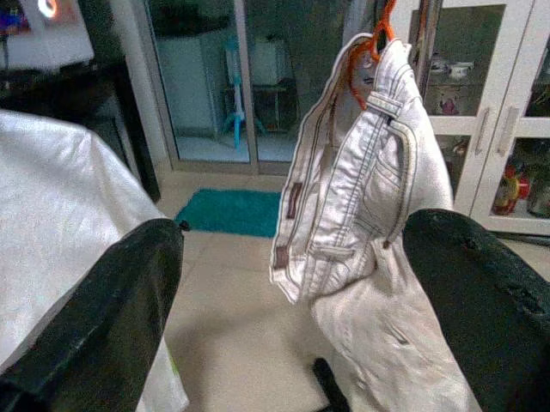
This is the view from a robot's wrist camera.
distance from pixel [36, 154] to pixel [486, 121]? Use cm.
I'd say 111.3cm.

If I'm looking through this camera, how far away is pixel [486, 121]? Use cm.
102.1cm from the camera.

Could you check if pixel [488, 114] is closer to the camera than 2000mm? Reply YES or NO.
YES

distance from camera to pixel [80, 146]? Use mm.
Looks like 387mm.

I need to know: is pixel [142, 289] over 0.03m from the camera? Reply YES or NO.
YES

